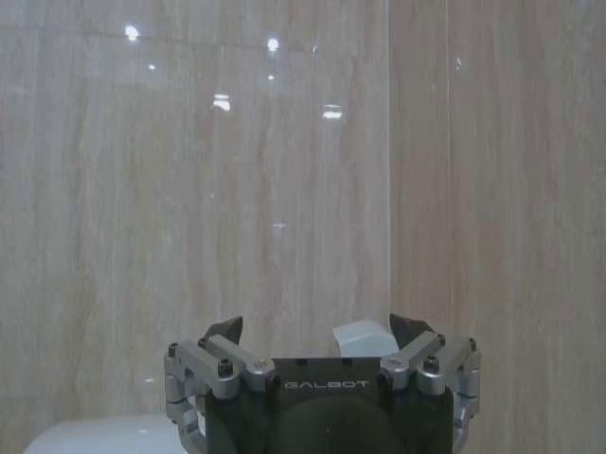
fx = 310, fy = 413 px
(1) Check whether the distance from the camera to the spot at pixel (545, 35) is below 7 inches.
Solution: no
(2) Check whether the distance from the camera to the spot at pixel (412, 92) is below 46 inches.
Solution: yes
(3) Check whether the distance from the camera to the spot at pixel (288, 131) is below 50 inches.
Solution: yes
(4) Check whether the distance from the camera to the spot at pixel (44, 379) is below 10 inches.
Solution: no
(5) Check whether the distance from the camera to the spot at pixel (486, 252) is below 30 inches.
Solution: yes
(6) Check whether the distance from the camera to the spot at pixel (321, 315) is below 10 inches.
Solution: no
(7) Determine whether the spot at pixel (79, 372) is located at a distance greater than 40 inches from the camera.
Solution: no
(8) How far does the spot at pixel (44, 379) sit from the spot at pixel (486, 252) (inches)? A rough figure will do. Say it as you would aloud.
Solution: thirty-two inches
